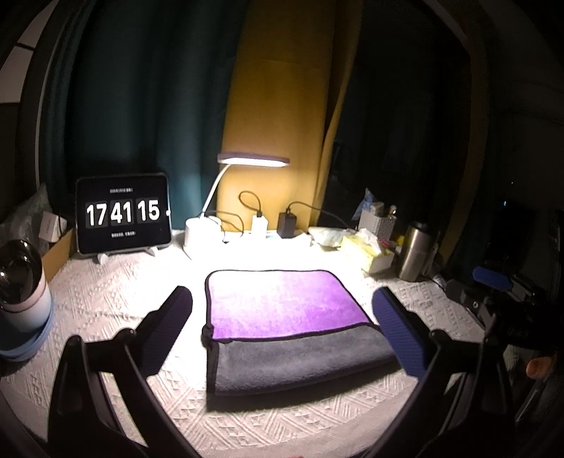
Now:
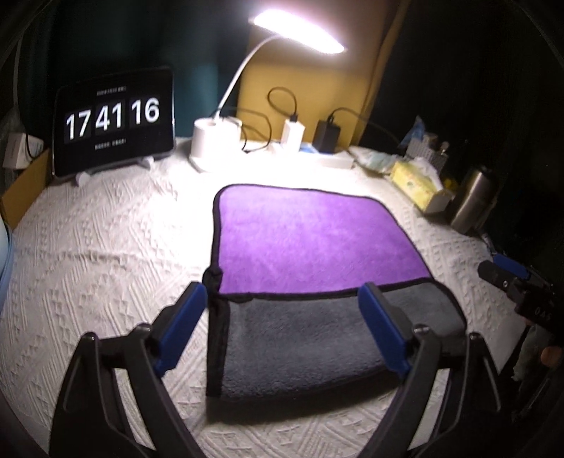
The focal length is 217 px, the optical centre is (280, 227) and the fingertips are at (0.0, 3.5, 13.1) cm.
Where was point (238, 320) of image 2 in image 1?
[224, 352]
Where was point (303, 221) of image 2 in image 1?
[266, 293]
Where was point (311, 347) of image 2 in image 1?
[269, 367]
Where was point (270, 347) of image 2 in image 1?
[243, 366]
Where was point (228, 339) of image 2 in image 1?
[218, 361]
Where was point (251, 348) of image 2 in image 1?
[232, 366]
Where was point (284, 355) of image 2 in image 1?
[251, 370]
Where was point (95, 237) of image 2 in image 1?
[123, 304]
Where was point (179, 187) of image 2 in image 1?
[178, 270]
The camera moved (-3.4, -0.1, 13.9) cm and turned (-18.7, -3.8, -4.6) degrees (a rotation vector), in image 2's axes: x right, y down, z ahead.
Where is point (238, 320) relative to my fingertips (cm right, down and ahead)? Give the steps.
Same point in image 1: (224, 352)
Lens distortion: too large to triangulate
Depth ≈ 16.4 cm
Right of the camera ≈ -3.4 cm
Down from the camera ≈ 7.6 cm
Offset = (right, down, depth) - fingertips = (-3.4, 7.6, 16.4) - (0.0, 3.5, 13.1) = (-3.4, 4.1, 3.3) cm
Between the fingers? no
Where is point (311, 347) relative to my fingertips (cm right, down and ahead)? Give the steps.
Same point in image 1: (269, 367)
Lens distortion: too large to triangulate
Depth ≈ 15.7 cm
Right of the camera ≈ 2.6 cm
Down from the camera ≈ 9.8 cm
Offset = (right, down, depth) - fingertips = (2.6, 9.8, 15.7) - (0.0, 3.5, 13.1) = (2.6, 6.3, 2.6) cm
Between the fingers? no
